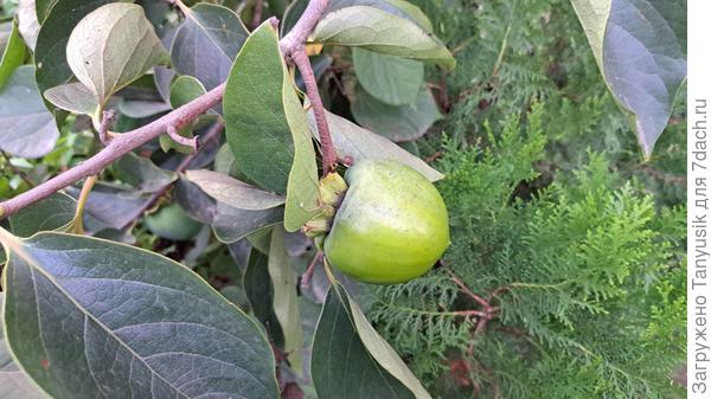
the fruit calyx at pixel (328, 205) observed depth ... 16 in
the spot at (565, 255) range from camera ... 19 in
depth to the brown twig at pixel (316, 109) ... 16 in
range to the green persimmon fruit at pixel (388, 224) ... 16 in
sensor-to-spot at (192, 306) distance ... 16 in
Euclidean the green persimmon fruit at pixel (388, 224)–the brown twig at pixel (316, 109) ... 2 in
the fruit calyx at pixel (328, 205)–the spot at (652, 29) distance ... 7 in
